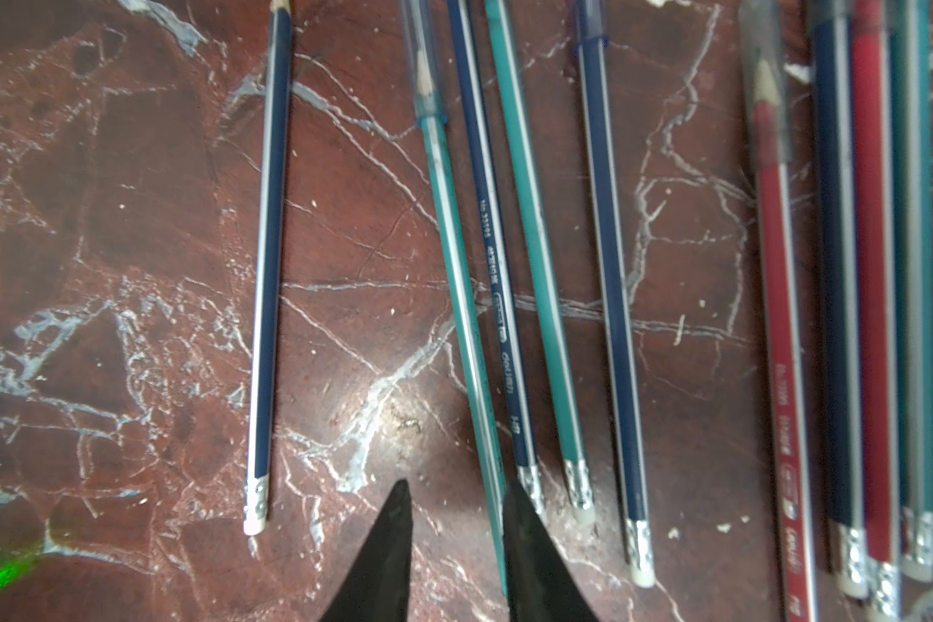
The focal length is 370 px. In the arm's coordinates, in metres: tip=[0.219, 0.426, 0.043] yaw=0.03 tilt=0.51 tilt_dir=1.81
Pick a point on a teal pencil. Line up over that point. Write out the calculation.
Teal pencil: pixel (467, 331)
Where the gripper would land: (467, 453)
Gap right in the picture: about 0.000 m
Gap up in the picture: about 0.039 m
Picture right, in the arm's axes = (cos(yaw), sin(yaw)) = (cos(0.03), sin(0.03)) = (1.000, 0.030)
Picture up, in the arm's axes = (-sin(yaw), cos(yaw)) = (-0.030, 1.000)
Move = gap right * picture right + gap up * picture up = 0.000 * (1.000, 0.030) + 0.039 * (-0.030, 1.000) = (-0.001, 0.039) m
Target = tip + move = (0.219, 0.426) + (-0.001, 0.039) = (0.218, 0.465) m
Distance to move = sqrt((-0.001)^2 + 0.039^2) = 0.039 m
Lined up already (within 0.02 m)? 0.039 >= 0.02, so no
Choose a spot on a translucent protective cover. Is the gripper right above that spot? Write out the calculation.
Translucent protective cover: pixel (422, 48)
Where the gripper would land: (467, 453)
Gap right in the picture: about -0.014 m
Gap up in the picture: about 0.123 m
Picture right, in the arm's axes = (cos(yaw), sin(yaw)) = (cos(0.03), sin(0.03)) = (1.000, 0.030)
Picture up, in the arm's axes = (-sin(yaw), cos(yaw)) = (-0.030, 1.000)
Move = gap right * picture right + gap up * picture up = -0.014 * (1.000, 0.030) + 0.123 * (-0.030, 1.000) = (-0.018, 0.123) m
Target = tip + move = (0.219, 0.426) + (-0.018, 0.123) = (0.201, 0.549) m
Distance to move = sqrt((-0.018)^2 + 0.123^2) = 0.124 m
Lined up (within 0.02 m)? 0.124 >= 0.02, so no
